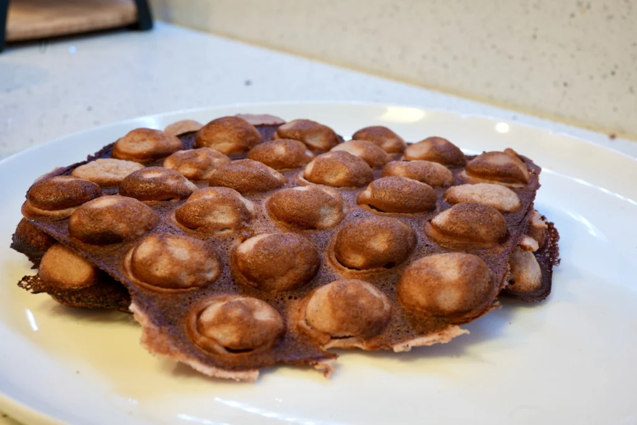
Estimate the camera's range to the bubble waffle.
30.3 centimeters
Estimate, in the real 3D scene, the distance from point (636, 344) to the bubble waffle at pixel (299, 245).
11.5 centimeters
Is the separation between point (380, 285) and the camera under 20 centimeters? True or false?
false
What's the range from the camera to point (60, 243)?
31.1 centimeters
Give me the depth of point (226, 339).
27.8 centimeters
